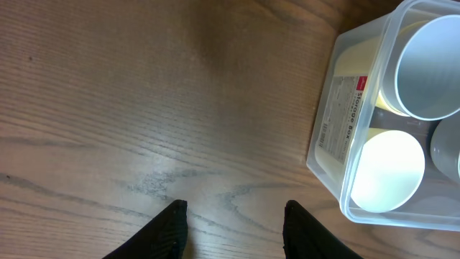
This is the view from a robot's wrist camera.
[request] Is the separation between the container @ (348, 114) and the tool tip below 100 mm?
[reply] no
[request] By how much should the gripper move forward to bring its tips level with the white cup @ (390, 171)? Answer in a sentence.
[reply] To be level with the white cup @ (390, 171), the gripper must still advance 101 mm.
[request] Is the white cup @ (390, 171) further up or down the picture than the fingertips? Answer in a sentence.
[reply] The white cup @ (390, 171) is further up in the picture.
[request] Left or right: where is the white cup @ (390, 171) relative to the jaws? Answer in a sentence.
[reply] Measured against the claw, the white cup @ (390, 171) lies right.
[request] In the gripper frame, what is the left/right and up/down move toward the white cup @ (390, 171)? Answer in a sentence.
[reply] The sideways and vertical offset from the gripper's axis to the white cup @ (390, 171) is 143 mm right and 51 mm down.
